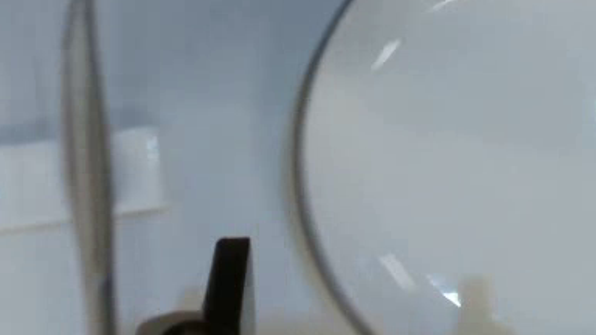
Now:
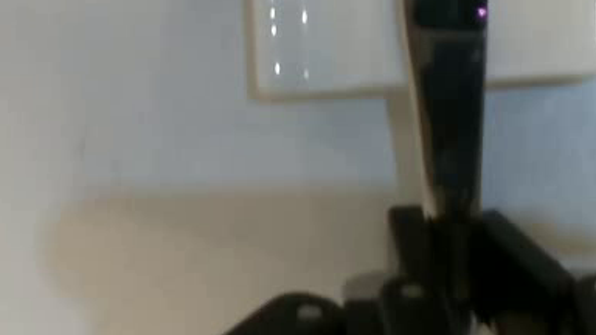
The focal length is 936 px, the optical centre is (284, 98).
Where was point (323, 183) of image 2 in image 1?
[19, 284]
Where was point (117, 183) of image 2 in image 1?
out of view
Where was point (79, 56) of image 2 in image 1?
out of view
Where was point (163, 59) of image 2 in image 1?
out of view
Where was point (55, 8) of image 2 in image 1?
out of view
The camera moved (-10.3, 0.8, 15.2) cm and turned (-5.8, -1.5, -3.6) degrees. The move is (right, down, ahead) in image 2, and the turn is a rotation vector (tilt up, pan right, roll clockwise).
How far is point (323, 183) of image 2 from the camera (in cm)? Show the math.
Match in image 1: (19, 284)
Lens distortion: small
Without the rotation = (19, 284) rotated by (5.8, 1.5, 3.6) degrees = (41, 170)
Parallax in x = 41 - 323 = -282 px
Pixels from centre = 41 - 284 = -243 px
Depth = (focal length × move right - pixels from centre × move ahead) / parallax = (936 × (-10.3) - (-243) × 15.2) / (-282) = (-9640.8 - (-3693.6)) / (-282) = -5947.2 / (-282) = 21.1 cm
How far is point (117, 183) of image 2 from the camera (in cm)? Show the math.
Match in image 1: out of view, so can't triangulate
Depth by eye ≈ 22.1 cm
